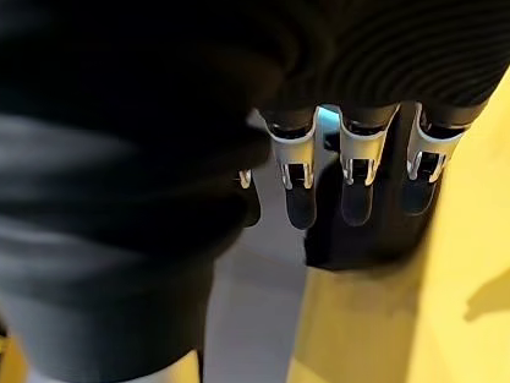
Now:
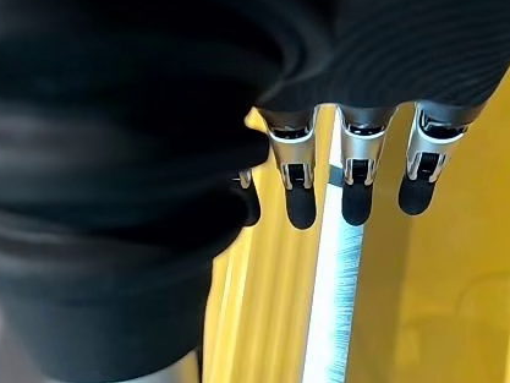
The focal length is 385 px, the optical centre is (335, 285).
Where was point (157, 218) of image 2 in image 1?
on the gripper
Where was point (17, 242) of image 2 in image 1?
on the gripper
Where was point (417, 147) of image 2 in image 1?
on the gripper
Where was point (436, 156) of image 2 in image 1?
on the gripper
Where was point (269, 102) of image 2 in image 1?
on the gripper
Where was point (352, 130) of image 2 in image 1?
on the gripper
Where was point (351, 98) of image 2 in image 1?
on the gripper
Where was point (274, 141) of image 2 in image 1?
on the gripper
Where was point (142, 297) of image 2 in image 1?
on the gripper
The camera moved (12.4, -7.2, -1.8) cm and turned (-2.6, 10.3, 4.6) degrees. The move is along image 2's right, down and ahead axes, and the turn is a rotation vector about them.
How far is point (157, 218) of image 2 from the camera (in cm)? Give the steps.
Match in image 1: it moves with the camera, so can't triangulate
Estimated depth ≈ 5.6 cm
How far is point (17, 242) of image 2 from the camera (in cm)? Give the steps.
Match in image 1: it moves with the camera, so can't triangulate
Estimated depth ≈ 5.6 cm
